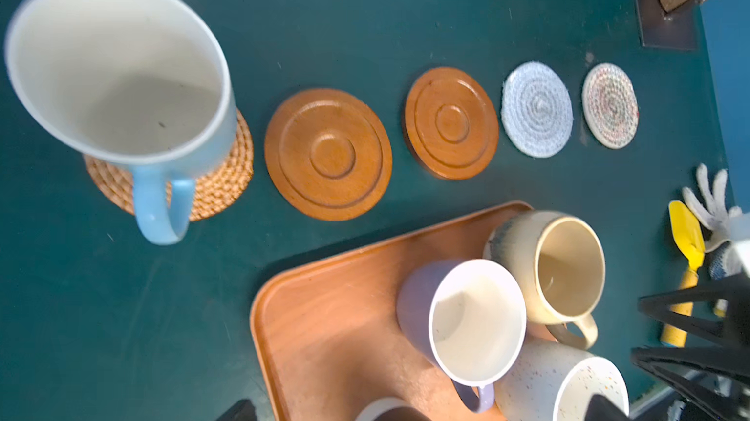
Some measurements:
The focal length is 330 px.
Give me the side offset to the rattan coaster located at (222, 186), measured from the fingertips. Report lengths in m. Left: 0.156 m.
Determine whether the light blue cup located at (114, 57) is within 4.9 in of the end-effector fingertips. No.
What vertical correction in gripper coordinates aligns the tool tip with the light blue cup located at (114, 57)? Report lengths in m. Up: 0.075 m.
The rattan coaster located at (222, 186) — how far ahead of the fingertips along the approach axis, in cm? 17.2 cm.
